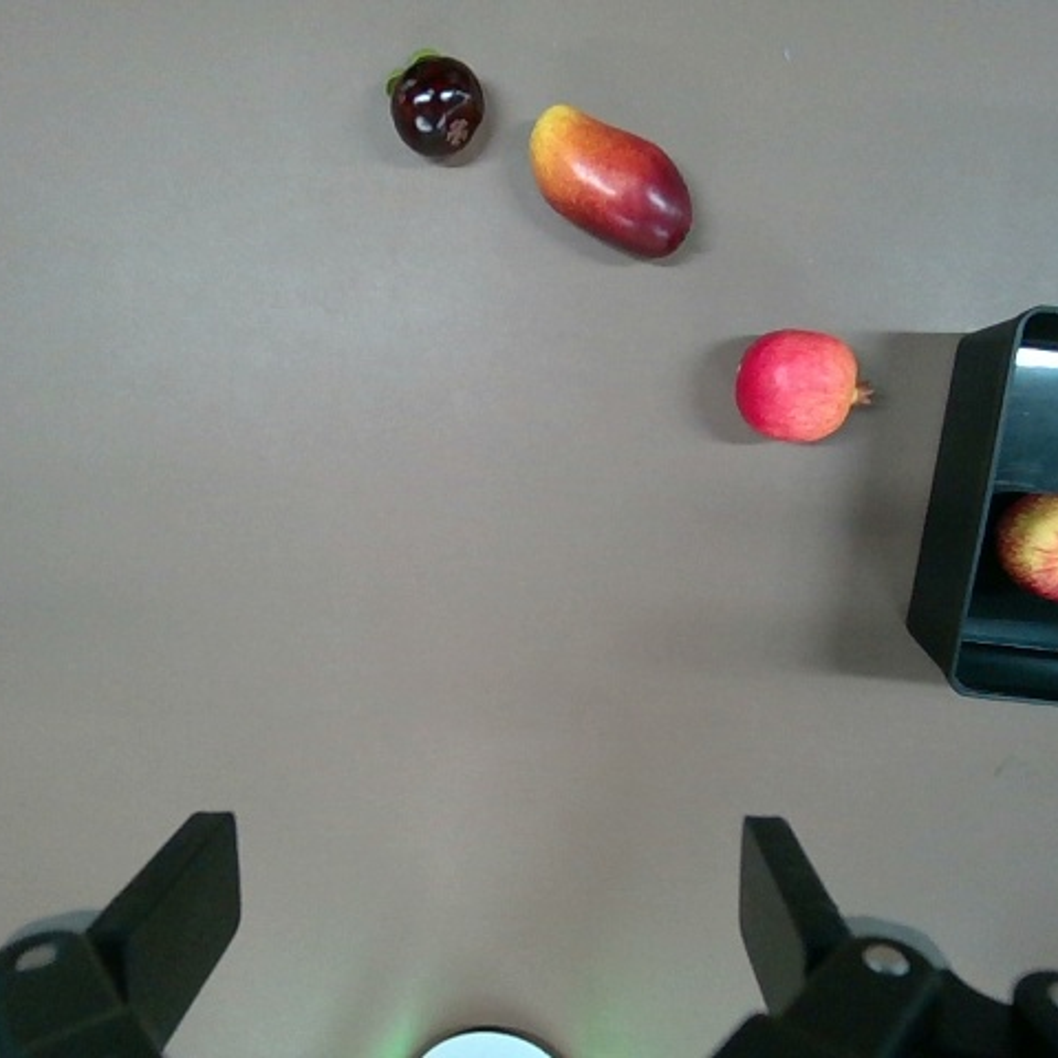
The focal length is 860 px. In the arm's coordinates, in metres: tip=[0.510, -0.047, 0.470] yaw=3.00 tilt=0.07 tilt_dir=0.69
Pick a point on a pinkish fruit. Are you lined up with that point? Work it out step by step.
Pinkish fruit: pixel (796, 375)
Spot straight below the gripper: (561, 531)
Offset right in the picture ≈ 0.152 m
Offset up in the picture ≈ 0.107 m
Picture right, in the arm's axes = (cos(yaw), sin(yaw)) = (cos(3.00), sin(3.00)) = (-0.990, 0.141)
Picture up, in the arm's axes = (-sin(yaw), cos(yaw)) = (-0.141, -0.990)
Move = offset right * picture right + offset up * picture up = 0.152 * (-0.990, 0.141) + 0.107 * (-0.141, -0.990) = (-0.166, -0.084) m
New position = tip + move = (0.510, -0.047) + (-0.166, -0.084) = (0.344, -0.131) m
Length of the move = sqrt((-0.166)^2 + (-0.084)^2) = 0.186 m
Lined up (within 0.02 m)? 0.186 >= 0.02, so no
